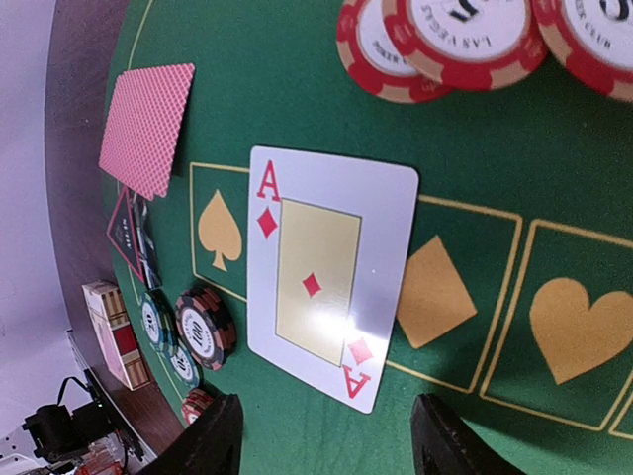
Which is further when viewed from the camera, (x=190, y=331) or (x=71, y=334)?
(x=71, y=334)

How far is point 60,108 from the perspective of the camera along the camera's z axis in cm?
30.0

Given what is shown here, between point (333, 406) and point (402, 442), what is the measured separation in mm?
31

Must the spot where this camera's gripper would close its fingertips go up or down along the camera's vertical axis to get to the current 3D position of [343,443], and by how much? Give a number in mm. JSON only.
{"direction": "down", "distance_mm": 34}

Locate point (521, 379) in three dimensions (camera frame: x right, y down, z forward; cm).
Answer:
(5.7, 4.1, 7.7)

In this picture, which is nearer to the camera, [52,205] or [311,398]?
[311,398]

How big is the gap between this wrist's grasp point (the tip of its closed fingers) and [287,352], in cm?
4.1

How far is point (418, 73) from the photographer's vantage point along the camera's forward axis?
0.07 meters

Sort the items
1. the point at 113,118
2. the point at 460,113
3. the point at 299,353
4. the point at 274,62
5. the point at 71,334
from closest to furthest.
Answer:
the point at 460,113
the point at 274,62
the point at 299,353
the point at 113,118
the point at 71,334

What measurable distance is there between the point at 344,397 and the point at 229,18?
0.511 ft

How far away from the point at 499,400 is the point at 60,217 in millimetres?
498

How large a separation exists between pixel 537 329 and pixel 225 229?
119 mm

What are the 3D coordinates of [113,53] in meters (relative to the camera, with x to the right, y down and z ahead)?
(-0.152, -0.132, 0.188)

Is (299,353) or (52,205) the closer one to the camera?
(299,353)

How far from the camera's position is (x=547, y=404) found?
0.07 m

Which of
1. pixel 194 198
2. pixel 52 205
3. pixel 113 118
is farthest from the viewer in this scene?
pixel 52 205

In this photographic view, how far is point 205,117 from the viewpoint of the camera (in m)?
0.13

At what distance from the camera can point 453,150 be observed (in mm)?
79

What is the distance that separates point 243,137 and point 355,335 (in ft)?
0.27

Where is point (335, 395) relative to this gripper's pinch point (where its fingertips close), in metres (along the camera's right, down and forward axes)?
(0.004, 0.007, 0.027)

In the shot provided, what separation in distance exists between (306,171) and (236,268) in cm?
5.5

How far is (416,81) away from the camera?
70 mm

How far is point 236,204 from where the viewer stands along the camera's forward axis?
0.13 meters

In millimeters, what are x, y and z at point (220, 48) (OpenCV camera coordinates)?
(-41, -76, 119)

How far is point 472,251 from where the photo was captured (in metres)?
0.08

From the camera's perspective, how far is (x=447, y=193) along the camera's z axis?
82 millimetres

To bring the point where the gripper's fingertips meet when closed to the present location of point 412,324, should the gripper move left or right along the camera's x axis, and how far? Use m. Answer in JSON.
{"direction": "right", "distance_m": 0.026}
